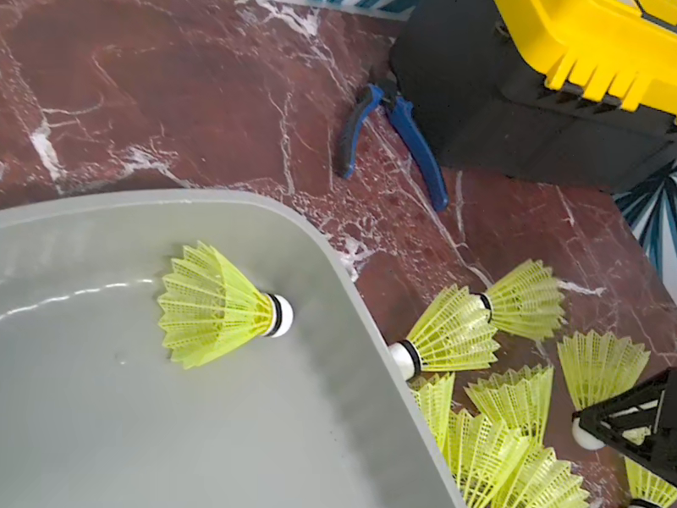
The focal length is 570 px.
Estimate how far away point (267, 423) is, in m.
0.35
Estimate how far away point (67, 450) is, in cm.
28.9
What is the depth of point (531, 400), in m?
0.41
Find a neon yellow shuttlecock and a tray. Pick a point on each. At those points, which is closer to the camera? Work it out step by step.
Neon yellow shuttlecock: pixel (450, 337), depth ≈ 40.1 cm
Tray: pixel (67, 492), depth ≈ 28.1 cm
Depths: 28.1 < 40.1
Closer: tray
